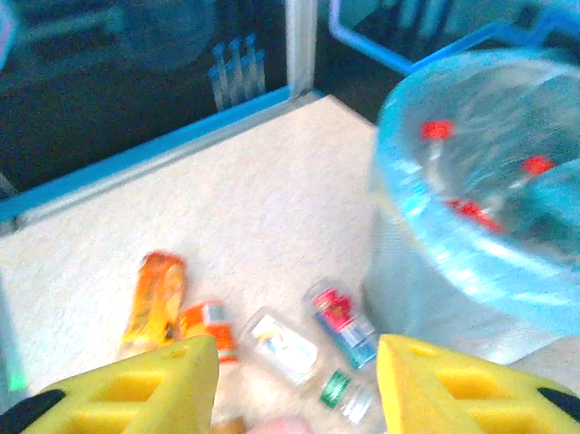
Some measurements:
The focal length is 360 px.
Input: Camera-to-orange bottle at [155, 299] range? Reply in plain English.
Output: The camera is separated from the orange bottle at [155, 299] by 43.6 cm.
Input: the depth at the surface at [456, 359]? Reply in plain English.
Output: The estimated depth of the surface at [456, 359] from the camera is 7.3 cm.
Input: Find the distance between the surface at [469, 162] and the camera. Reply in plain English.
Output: The surface at [469, 162] is at a depth of 39.5 cm.
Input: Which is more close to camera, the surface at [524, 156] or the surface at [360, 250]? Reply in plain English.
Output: Of the surface at [524, 156] and the surface at [360, 250], the shallower in depth is the surface at [524, 156].
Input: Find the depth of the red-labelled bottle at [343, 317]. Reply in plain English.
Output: Along the camera's viewing axis, the red-labelled bottle at [343, 317] is 42.5 cm out.
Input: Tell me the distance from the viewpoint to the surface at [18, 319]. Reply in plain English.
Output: The surface at [18, 319] sits 48.2 cm from the camera.
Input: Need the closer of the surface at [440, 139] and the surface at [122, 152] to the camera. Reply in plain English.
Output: The nearer to the camera, of the surface at [440, 139] and the surface at [122, 152], is the surface at [440, 139].
